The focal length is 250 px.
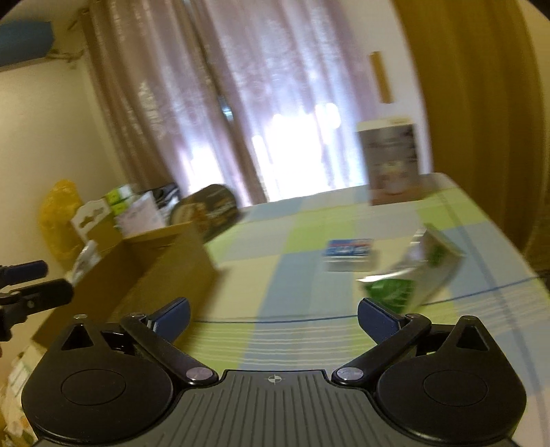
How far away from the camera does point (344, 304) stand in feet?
1.163

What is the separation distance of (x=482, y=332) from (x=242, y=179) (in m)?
1.618

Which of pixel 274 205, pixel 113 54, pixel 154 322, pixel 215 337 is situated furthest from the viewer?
pixel 113 54

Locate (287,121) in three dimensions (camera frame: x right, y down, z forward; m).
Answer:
(0.078, -0.683, 1.394)

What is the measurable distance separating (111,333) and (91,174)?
2107 mm

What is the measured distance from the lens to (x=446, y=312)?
27.0cm

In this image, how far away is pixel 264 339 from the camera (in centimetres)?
34.3

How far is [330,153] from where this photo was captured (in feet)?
4.748

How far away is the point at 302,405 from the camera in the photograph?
0.146 feet

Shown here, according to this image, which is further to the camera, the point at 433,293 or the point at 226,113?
the point at 226,113

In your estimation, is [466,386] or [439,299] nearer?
[466,386]

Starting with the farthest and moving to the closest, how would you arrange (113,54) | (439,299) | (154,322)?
(113,54) > (439,299) > (154,322)

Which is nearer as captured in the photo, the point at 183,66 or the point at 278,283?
the point at 278,283

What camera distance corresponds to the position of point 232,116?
138.4 centimetres

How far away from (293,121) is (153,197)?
0.971 meters

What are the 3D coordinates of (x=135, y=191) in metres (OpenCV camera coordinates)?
(-0.855, -0.284, 1.399)

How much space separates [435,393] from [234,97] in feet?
5.135

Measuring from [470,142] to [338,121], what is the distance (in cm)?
90.6

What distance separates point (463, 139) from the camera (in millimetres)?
539

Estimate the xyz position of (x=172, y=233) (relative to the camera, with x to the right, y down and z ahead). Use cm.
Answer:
(-20.0, -0.7, 47.7)

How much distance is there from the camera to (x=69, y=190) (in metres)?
1.228

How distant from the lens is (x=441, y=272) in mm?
304

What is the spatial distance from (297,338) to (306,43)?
1460 mm
